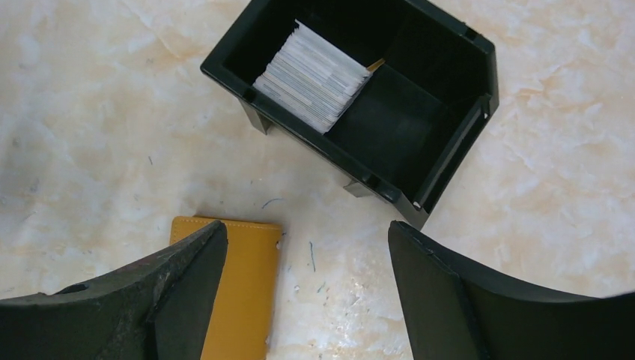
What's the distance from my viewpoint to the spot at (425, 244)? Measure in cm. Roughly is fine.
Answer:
11 cm
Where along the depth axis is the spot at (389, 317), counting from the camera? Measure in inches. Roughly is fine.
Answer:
10 in
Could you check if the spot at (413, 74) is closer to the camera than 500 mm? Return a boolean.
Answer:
true
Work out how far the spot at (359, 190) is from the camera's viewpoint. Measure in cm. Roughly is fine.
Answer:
24 cm
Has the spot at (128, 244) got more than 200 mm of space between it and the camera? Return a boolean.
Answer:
true
